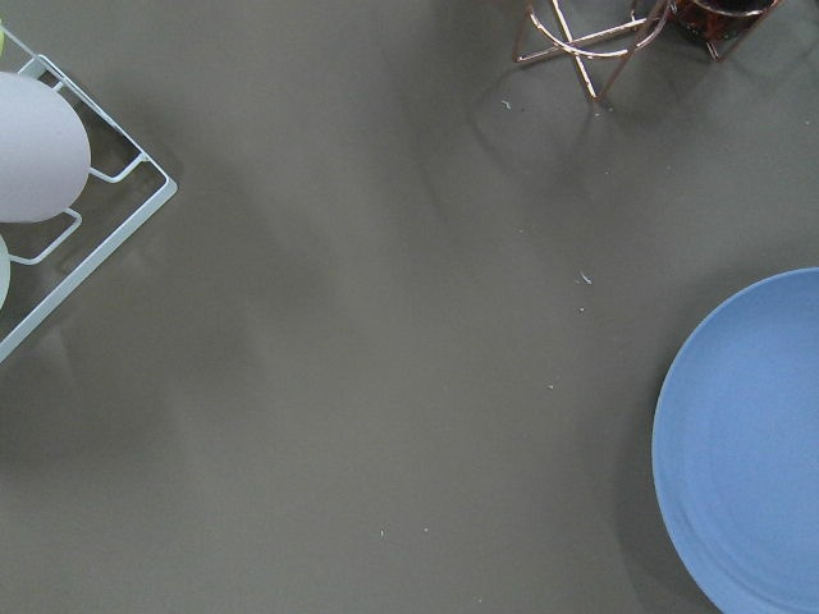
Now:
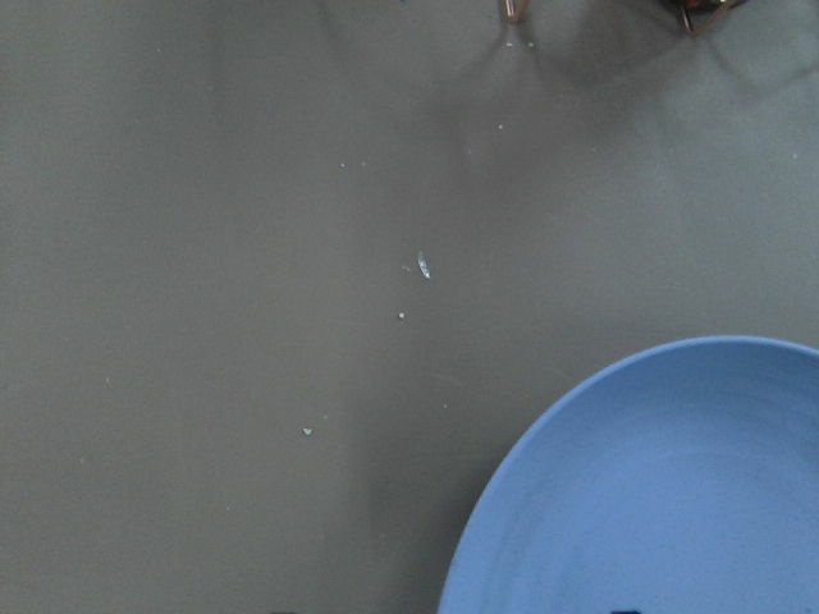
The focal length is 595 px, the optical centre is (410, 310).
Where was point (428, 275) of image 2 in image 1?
[590, 282]
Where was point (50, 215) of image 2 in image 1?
[382, 310]
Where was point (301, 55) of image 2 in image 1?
[476, 170]
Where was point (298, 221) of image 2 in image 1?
[508, 272]
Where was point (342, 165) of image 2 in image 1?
[521, 231]
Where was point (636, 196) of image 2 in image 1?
[704, 189]
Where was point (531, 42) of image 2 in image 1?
[610, 108]
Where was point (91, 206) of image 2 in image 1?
[400, 299]
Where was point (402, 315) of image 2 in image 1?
[582, 309]
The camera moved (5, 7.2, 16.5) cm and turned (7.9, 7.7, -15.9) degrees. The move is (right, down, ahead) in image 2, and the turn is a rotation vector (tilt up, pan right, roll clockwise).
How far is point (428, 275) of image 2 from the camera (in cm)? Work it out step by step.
Same point in image 1: (590, 282)
Lens distortion: small
Without the rotation = (590, 282) rotated by (-7.9, -7.7, 15.9) degrees = (497, 401)
Shift in y = 401 - 275 = 126 px
Pixels from centre = 401 - 310 = 91 px
Depth = (focal length × move down - pixels from centre × move ahead) / shift = (595 × 7.2 - 91 × 16.5) / 126 = (4284 - 1501.5) / 126 = 2782.5 / 126 = 22.1 cm
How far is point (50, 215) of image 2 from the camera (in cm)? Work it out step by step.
Same point in image 1: (382, 310)
Lens distortion: small
Without the rotation = (382, 310) rotated by (-7.9, -7.7, 15.9) degrees = (291, 373)
Shift in x = 291 - 50 = 241 px
Pixels from centre = 291 - 410 = -119 px
Depth = (focal length × move right - pixels from centre × move ahead) / shift = (595 × 5 - (-119) × 16.5) / 241 = (2975 - (-1963.5)) / 241 = 4938.5 / 241 = 20.5 cm
